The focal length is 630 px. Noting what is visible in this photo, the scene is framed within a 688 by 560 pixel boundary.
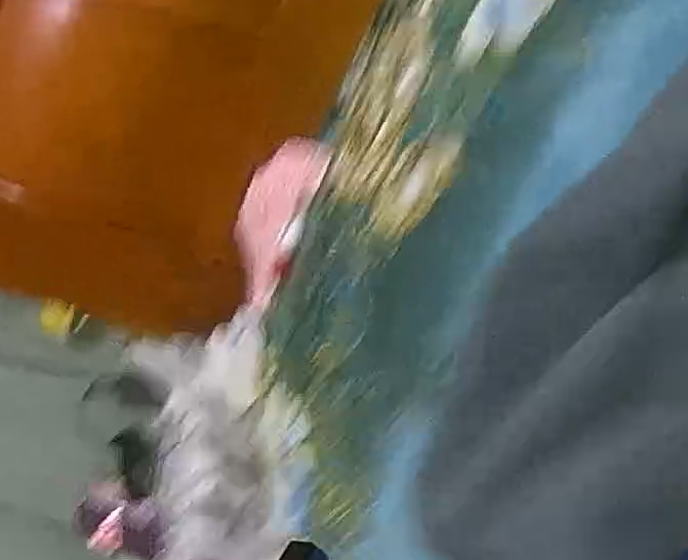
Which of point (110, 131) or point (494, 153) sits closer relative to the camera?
point (494, 153)

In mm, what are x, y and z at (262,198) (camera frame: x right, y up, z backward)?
(-105, 104, -802)

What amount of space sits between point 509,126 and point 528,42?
79 millimetres

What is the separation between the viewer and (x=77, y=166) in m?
0.761

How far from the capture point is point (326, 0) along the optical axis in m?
0.758

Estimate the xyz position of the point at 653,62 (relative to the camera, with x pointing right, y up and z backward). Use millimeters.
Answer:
(165, 129, -310)

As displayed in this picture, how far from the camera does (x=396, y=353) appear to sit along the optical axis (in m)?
0.490

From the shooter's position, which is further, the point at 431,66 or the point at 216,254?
the point at 216,254

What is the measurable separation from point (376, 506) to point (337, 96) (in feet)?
1.803

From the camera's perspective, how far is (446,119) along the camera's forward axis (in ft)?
1.783

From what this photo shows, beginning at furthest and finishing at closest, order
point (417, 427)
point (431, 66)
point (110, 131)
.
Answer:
point (110, 131)
point (431, 66)
point (417, 427)

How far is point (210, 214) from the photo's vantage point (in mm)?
824

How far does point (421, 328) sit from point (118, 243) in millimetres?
508

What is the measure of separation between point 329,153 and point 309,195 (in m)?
0.063

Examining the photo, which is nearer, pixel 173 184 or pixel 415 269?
pixel 415 269

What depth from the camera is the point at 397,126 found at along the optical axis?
0.641 meters

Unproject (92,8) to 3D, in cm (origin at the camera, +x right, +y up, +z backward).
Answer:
(-32.8, 34.2, -69.7)

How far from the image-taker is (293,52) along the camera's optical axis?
2.538 feet

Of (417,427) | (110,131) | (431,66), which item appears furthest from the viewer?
(110,131)

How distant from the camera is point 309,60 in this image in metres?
0.782

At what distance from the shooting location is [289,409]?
0.653m

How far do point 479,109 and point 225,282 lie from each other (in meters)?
0.475

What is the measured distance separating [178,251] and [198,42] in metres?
0.272
